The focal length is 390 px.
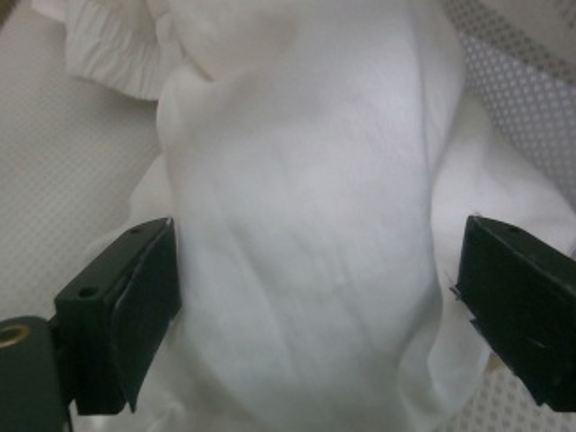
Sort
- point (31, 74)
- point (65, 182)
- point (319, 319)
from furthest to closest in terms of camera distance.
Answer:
point (31, 74) > point (65, 182) > point (319, 319)

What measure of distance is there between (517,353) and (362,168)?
1.83 inches

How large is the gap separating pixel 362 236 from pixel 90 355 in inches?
2.05

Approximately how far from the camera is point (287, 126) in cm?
8.3

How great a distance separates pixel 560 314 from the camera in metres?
0.066

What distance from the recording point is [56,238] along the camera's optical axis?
165 millimetres

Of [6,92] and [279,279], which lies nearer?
[279,279]

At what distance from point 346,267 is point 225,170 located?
0.107ft

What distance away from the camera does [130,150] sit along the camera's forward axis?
0.658ft

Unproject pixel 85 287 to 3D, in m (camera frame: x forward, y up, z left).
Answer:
(0.063, -0.012, 0.033)

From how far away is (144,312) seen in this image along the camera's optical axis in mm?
71

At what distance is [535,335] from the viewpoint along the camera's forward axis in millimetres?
71

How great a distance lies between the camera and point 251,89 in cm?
8.8

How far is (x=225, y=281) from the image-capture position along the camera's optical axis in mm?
81

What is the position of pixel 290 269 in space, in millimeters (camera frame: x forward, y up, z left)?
(78, -11, 0)

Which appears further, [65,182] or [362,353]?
[65,182]

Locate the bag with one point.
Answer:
[530, 116]

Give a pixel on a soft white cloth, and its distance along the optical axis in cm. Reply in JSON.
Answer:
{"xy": [305, 180], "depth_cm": 7.9}
